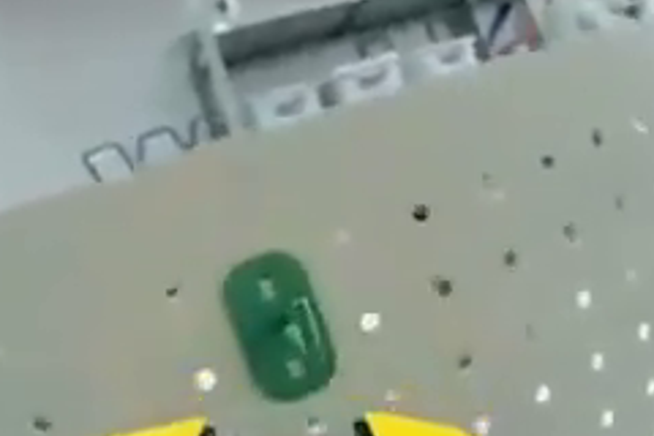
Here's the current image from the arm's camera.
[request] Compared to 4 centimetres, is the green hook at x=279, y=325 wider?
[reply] no
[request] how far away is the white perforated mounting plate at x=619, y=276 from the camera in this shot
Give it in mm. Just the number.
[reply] 182
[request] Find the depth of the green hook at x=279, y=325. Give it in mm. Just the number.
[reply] 163
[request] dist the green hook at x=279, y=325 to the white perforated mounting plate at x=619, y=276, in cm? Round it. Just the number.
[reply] 13
